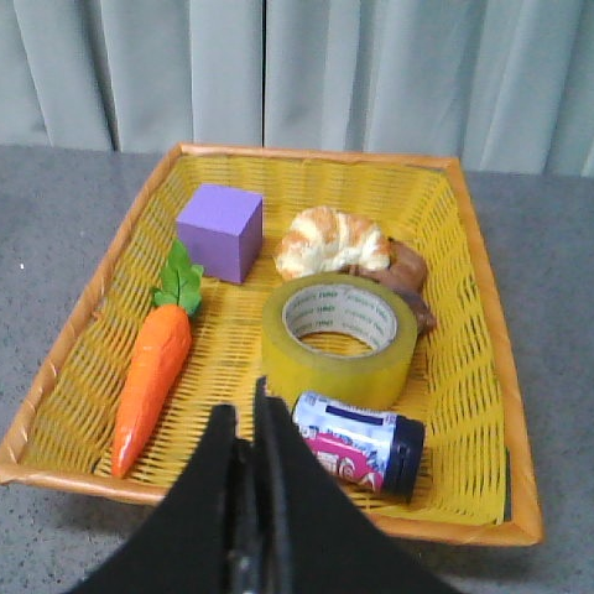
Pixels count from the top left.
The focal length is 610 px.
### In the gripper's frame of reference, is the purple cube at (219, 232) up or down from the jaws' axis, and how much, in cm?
down 6.7 cm

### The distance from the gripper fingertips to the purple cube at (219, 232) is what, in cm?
39.5 cm

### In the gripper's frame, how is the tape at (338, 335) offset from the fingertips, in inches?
right 3.0 in; down 5.7 in; forward 13.8 in

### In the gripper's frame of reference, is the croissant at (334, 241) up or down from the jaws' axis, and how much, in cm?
down 7.9 cm

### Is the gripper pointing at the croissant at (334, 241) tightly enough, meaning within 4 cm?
no

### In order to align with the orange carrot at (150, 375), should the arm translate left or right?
left

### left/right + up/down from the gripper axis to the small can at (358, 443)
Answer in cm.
right 6.5 cm; down 14.2 cm

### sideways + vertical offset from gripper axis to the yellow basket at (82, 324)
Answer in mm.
left 116 mm; down 109 mm

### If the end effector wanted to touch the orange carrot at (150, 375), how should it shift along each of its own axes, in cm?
left 6.6 cm; down 13.7 cm; forward 27.4 cm

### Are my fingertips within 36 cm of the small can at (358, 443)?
yes

